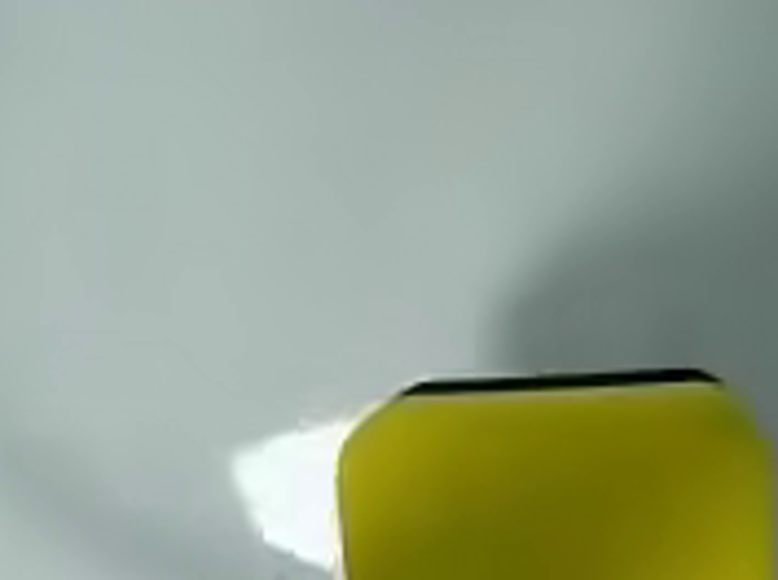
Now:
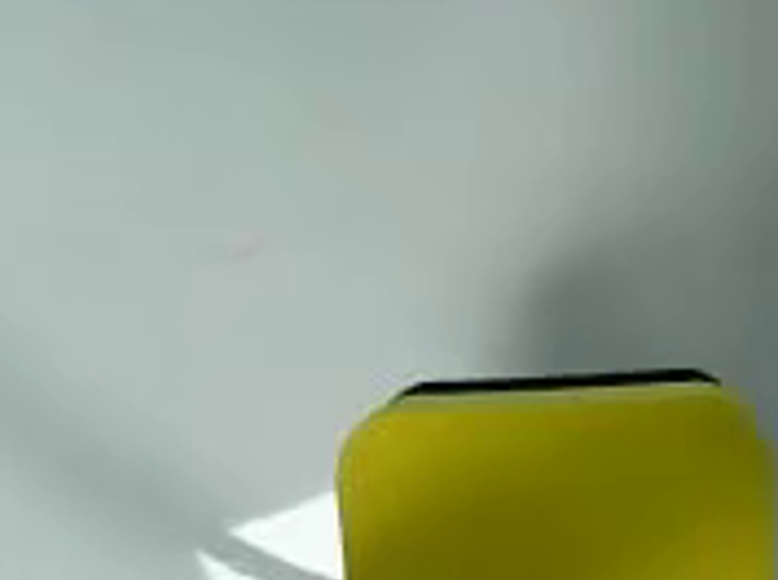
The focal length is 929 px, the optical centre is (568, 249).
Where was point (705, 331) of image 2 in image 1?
out of view
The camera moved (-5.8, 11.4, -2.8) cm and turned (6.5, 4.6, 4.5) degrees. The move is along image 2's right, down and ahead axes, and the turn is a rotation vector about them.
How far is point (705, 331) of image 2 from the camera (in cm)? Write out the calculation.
Match in image 1: out of view, so can't triangulate
Depth ≈ 17.3 cm
